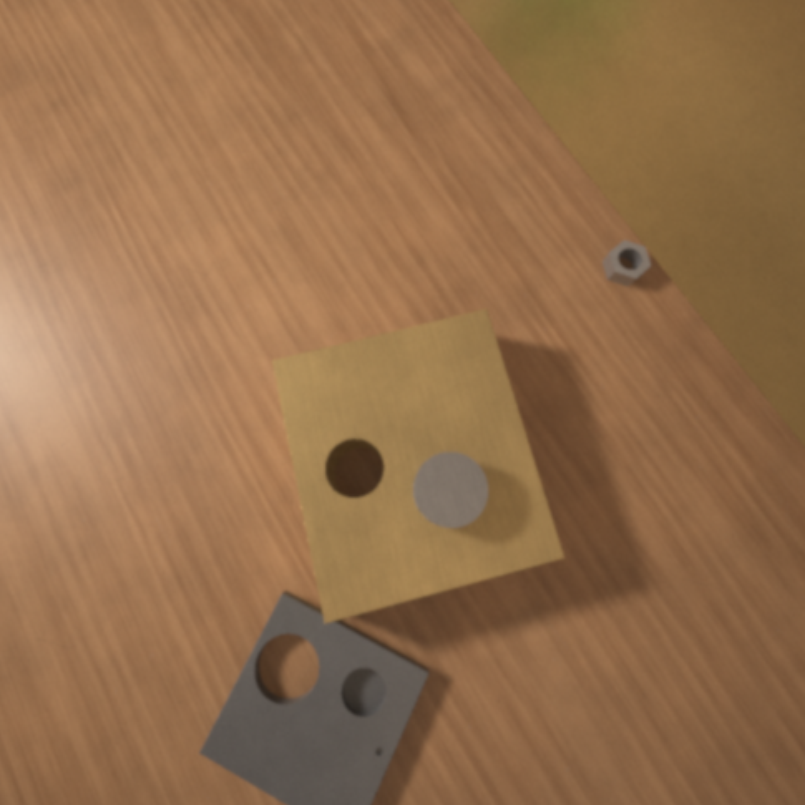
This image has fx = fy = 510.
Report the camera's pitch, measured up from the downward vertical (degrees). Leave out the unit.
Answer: 12
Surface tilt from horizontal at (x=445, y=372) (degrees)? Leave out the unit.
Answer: 0
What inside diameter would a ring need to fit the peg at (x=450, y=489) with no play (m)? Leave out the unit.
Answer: 0.050
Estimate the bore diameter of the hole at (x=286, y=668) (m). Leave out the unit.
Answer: 0.047
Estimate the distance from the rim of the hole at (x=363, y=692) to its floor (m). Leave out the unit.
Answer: 0.010
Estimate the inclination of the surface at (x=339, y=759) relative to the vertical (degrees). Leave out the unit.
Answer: 90
